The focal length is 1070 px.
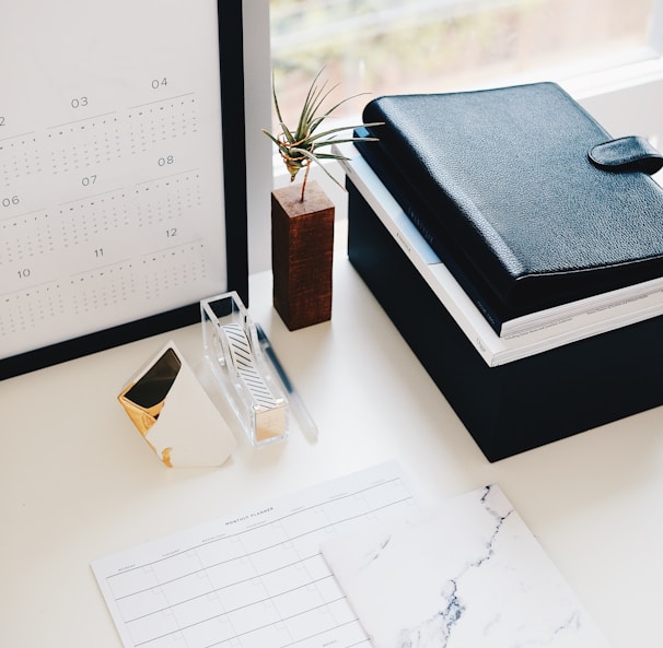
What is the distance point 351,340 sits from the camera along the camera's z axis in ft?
3.69

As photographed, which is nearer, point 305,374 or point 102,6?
point 102,6

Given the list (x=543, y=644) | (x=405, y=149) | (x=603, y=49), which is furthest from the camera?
(x=603, y=49)

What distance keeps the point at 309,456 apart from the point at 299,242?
21cm

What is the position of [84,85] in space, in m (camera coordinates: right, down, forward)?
(-0.21, -0.21, 0.92)

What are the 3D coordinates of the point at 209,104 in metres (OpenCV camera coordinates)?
(-0.11, -0.20, 0.99)

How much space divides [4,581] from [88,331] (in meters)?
0.28

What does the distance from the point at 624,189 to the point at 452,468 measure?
0.31 m

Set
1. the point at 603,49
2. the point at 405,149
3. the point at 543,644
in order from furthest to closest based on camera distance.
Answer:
the point at 603,49, the point at 405,149, the point at 543,644

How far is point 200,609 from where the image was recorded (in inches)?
34.5

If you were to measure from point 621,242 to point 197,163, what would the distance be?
40 cm

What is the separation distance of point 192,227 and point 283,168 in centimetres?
24

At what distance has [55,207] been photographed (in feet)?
3.22

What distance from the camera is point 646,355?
1.01 metres

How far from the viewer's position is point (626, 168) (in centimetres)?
102

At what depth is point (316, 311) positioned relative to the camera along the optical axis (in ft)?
3.71

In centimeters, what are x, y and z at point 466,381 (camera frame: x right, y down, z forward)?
(13, 5, 100)

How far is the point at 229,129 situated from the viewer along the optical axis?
1.01 m

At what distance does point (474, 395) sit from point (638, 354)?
0.16 meters

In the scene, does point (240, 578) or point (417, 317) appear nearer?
point (240, 578)

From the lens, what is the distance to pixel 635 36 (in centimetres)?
171

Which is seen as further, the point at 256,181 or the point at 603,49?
the point at 603,49

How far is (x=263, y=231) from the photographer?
3.99ft
